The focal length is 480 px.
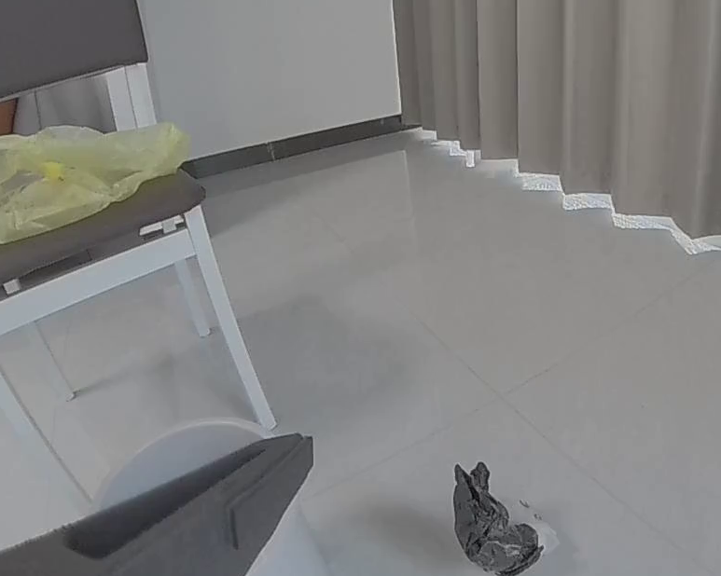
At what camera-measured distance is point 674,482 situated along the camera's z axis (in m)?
0.60

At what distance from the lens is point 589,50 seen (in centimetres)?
116.5

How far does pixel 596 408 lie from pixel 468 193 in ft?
3.42

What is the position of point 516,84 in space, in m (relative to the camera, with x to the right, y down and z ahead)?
(0.536, -0.734, 1.582)

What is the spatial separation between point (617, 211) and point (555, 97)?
1.497 feet

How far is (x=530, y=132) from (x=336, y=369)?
1080mm

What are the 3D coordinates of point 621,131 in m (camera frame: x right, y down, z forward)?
(0.701, -0.422, 1.141)

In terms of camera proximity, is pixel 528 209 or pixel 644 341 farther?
pixel 528 209

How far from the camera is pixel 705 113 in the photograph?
882 millimetres

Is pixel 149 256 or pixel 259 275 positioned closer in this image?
pixel 149 256

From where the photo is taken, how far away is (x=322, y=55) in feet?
7.01

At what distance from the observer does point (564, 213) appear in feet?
4.55

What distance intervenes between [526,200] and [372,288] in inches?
25.66

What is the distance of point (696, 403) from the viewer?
27.35 inches

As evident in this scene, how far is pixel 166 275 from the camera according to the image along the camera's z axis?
4.785ft

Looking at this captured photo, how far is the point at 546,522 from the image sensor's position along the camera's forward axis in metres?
0.62

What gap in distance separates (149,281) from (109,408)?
0.52m

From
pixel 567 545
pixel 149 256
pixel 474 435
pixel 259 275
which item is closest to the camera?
pixel 567 545

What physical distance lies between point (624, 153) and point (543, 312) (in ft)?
1.84

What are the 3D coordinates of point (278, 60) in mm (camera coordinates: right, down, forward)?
(-413, -992, 2088)

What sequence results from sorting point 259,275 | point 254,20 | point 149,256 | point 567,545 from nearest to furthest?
point 567,545 < point 149,256 < point 259,275 < point 254,20

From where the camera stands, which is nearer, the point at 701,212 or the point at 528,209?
the point at 701,212

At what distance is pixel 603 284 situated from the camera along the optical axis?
104.2 centimetres
